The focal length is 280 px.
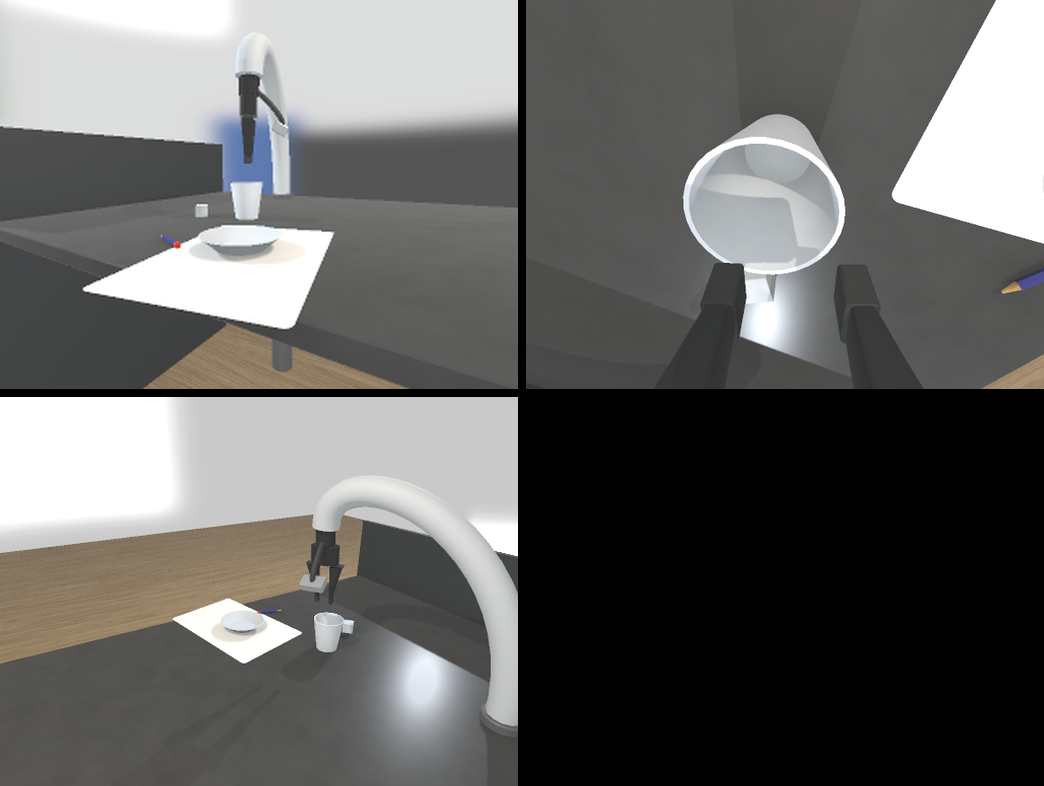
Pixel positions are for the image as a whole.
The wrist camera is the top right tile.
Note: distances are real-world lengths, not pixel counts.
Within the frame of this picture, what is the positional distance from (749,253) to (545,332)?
15.31 inches

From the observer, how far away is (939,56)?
0.193 metres

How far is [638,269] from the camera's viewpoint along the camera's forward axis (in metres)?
0.310

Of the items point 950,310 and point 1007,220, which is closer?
point 1007,220

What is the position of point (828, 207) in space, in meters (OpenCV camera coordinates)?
(0.026, 0.008, 0.170)

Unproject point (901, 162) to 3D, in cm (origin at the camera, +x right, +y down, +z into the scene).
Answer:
(9.4, -2.6, 23.1)

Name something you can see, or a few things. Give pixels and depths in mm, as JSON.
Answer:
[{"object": "cup", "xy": [766, 198], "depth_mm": 224}, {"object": "pencil", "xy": [1037, 277], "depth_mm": 270}, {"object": "block", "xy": [759, 287], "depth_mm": 267}]

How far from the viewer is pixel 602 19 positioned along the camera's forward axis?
19.6 centimetres

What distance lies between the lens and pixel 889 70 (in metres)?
0.199

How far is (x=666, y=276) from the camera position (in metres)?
0.313

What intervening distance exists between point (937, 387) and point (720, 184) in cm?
42.2

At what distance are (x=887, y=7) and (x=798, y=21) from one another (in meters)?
0.057

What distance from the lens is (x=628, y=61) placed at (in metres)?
0.207

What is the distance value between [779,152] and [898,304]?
218 millimetres

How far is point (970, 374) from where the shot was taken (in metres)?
0.367

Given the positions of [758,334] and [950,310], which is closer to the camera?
[950,310]

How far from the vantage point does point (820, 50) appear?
0.196 metres

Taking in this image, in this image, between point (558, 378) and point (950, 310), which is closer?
point (950, 310)
